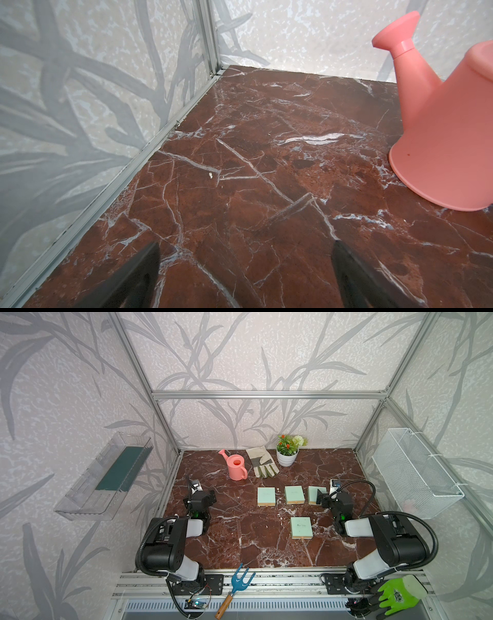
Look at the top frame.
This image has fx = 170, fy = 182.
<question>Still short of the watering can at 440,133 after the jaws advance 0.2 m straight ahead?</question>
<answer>No.</answer>
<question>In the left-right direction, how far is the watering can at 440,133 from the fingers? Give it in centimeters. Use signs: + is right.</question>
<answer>17.6</answer>
